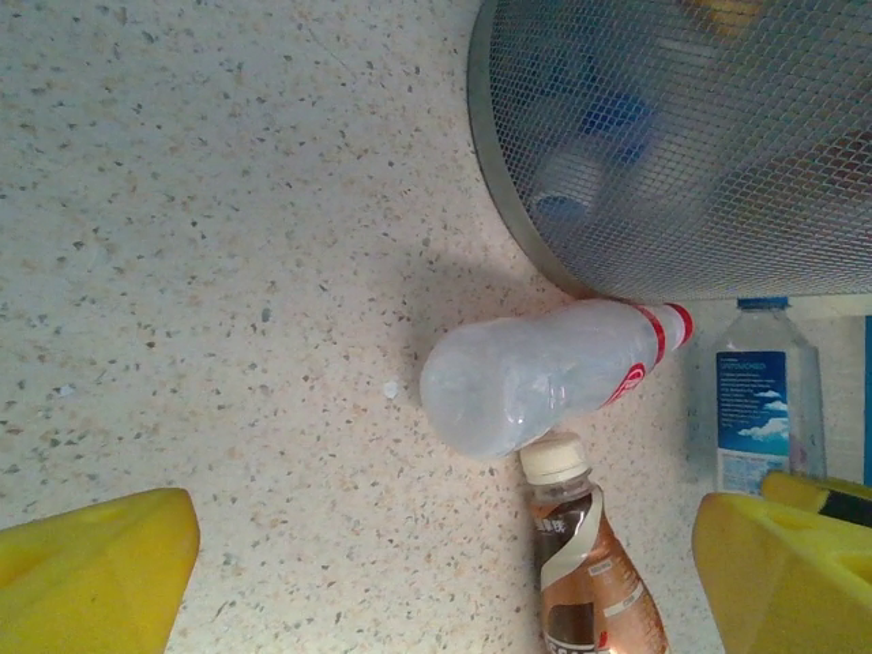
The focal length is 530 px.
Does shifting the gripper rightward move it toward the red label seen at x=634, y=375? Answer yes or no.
Yes.
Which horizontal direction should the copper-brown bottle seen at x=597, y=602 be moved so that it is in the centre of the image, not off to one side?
left
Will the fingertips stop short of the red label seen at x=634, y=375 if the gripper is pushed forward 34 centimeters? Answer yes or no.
No.
